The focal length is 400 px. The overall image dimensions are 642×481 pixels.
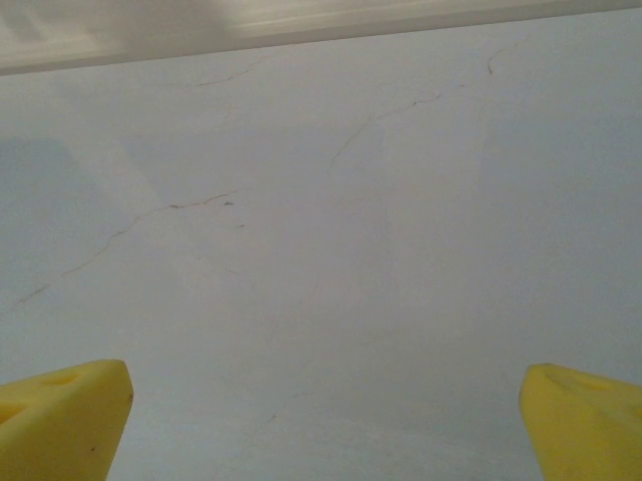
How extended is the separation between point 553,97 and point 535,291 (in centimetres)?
15.7

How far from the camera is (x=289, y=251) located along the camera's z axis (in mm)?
223

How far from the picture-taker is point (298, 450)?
0.156 metres

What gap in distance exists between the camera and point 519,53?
0.304 meters

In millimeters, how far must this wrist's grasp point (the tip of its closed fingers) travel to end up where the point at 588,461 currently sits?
53

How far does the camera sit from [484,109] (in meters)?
0.269

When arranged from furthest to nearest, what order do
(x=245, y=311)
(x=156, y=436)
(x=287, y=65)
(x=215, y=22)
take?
(x=215, y=22)
(x=287, y=65)
(x=245, y=311)
(x=156, y=436)

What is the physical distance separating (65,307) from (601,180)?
1.021ft

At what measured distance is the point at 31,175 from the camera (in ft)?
1.107

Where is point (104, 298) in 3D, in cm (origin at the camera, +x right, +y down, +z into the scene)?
(-12.6, 3.4, 23.0)

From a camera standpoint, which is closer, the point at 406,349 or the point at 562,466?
the point at 562,466

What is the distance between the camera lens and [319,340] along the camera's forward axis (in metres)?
0.185

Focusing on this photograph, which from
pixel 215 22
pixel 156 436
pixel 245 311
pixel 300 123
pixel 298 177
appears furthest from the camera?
pixel 215 22

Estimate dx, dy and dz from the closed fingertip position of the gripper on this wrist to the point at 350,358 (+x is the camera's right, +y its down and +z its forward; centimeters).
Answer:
(1.3, 1.9, 8.2)

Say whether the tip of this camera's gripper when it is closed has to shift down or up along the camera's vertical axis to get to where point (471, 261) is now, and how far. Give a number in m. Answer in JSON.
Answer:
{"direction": "up", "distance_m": 0.023}

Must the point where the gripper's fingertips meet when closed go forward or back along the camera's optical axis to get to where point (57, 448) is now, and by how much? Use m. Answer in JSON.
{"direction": "back", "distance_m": 0.024}

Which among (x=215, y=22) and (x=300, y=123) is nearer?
(x=300, y=123)

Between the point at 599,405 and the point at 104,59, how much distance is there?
59.1 centimetres

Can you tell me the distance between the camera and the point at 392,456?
0.485 ft

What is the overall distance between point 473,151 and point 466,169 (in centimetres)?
1.8

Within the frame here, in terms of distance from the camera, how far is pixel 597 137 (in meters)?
0.231

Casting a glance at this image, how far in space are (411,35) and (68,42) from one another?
1.398 ft

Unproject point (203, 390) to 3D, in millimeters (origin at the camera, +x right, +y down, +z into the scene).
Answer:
(-53, 69, 181)

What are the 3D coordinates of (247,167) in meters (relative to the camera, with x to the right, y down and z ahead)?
(-0.051, -0.052, 0.281)

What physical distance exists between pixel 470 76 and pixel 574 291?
0.191 meters

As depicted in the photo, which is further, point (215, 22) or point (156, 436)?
point (215, 22)

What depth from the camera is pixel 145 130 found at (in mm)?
345
